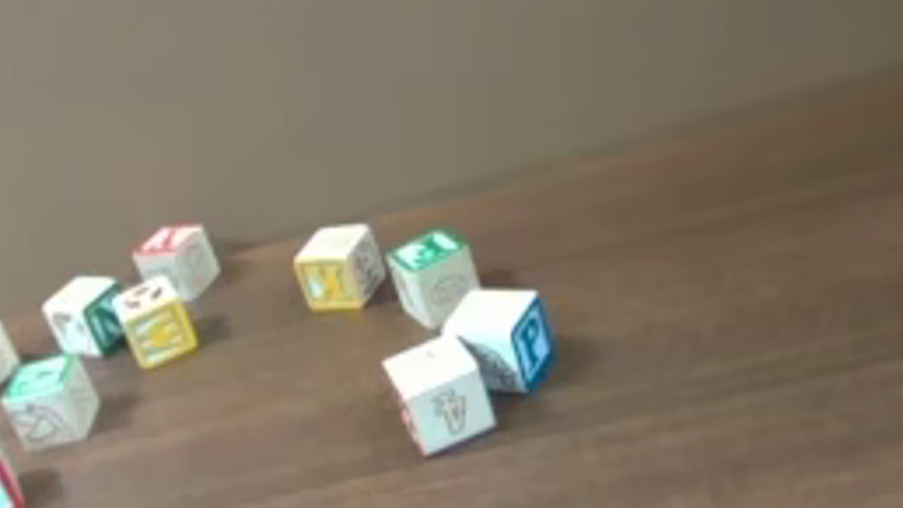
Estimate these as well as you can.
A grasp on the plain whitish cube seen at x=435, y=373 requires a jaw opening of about 3 cm.
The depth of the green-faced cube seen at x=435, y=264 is 50 cm.
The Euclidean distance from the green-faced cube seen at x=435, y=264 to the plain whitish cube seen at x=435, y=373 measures 9 cm.
